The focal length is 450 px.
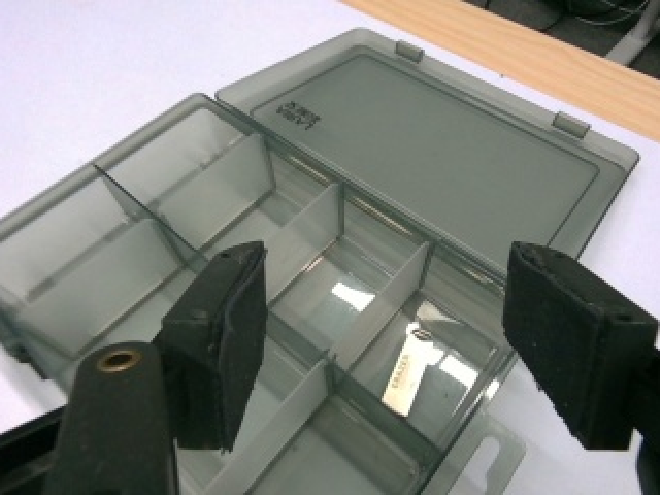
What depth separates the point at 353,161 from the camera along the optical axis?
0.249 meters

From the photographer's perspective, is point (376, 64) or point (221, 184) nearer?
point (221, 184)

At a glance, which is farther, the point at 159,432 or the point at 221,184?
the point at 221,184

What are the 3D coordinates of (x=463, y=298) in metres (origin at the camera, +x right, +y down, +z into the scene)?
(0.060, 0.023, 0.201)

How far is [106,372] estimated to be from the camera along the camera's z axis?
6.3 cm

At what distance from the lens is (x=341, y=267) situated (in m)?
0.220

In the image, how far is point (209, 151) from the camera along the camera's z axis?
0.251 m

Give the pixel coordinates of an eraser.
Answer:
(415,374)

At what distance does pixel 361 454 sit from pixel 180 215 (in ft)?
0.417

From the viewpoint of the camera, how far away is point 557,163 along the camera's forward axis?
0.242 meters

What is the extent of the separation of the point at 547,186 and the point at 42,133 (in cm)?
30.0

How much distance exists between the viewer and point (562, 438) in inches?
6.83

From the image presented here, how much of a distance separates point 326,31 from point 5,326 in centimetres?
27.6

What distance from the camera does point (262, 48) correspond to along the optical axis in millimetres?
323

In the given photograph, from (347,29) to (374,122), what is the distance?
0.111 metres

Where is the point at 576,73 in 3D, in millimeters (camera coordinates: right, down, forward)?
(181, -128, 319)

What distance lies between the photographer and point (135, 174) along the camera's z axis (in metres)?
0.225

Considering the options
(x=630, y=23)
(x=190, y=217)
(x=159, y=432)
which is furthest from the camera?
(x=630, y=23)
